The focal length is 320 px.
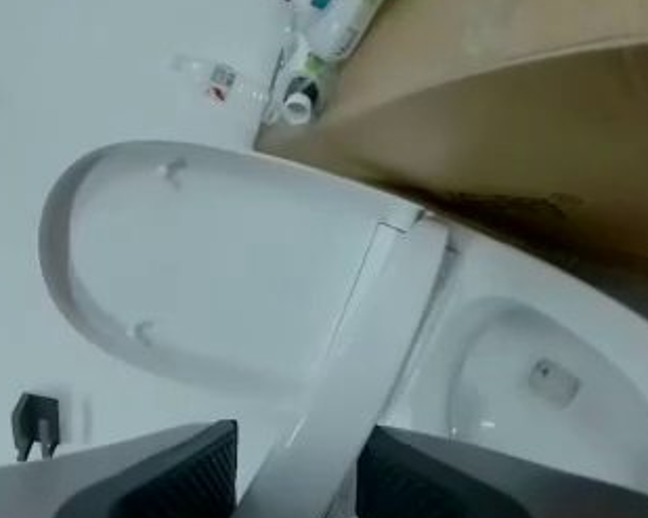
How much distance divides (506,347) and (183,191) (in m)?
0.56

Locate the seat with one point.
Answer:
(464, 372)

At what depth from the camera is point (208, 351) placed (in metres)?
0.49

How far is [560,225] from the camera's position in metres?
0.38

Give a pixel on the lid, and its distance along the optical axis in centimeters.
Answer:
[204,254], 44.4 centimeters

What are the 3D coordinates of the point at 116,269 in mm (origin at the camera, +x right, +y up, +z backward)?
(-309, -14, -418)

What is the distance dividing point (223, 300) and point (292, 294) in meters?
0.11

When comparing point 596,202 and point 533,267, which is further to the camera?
point 533,267

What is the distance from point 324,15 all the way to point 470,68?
250 millimetres

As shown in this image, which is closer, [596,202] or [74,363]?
[596,202]

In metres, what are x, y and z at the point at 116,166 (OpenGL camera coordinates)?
(-0.280, 0.128, -0.374)

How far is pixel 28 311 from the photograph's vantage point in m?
0.54

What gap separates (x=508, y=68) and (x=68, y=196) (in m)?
0.51

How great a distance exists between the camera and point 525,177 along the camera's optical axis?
0.28 metres

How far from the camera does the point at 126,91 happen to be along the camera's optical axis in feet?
1.76

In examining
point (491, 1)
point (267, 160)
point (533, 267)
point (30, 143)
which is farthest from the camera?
point (30, 143)

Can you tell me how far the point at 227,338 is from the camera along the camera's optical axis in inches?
19.29

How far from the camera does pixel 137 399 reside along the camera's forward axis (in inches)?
27.73

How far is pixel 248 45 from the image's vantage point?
2.020 feet
